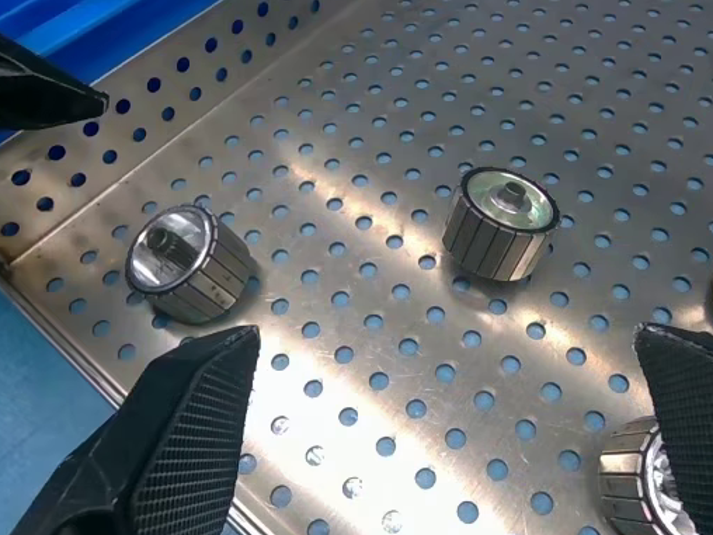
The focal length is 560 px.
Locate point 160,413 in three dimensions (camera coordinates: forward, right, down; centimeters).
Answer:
(6.9, -2.4, 1.8)

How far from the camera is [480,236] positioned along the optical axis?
197mm

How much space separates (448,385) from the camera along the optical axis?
0.196 m

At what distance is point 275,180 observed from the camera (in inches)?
9.90

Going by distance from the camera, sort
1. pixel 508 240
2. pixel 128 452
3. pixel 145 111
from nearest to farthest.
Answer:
pixel 128 452 → pixel 508 240 → pixel 145 111

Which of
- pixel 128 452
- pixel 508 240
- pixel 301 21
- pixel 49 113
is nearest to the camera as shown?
pixel 128 452

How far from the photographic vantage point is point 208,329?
21.5cm

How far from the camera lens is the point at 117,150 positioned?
0.249 m

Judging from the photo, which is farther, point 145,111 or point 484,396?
point 145,111

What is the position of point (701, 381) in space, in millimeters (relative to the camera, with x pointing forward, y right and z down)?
(80, 52, 17)

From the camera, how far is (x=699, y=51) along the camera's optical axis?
11.00 inches

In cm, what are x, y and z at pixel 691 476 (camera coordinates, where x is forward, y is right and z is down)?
(8.2, 5.2, 3.3)

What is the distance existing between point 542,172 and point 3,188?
22.1 cm

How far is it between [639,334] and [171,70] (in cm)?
22.5

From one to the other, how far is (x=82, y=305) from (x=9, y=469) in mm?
65

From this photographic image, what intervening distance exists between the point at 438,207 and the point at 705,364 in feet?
0.538

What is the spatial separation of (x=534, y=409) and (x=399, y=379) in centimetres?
4.8

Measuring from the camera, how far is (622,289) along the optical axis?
0.212 meters

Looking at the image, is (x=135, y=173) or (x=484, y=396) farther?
(x=135, y=173)

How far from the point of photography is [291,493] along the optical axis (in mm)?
180

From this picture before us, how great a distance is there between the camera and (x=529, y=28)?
295 mm

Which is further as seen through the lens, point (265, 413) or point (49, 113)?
point (265, 413)

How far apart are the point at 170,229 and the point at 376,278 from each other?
0.080m
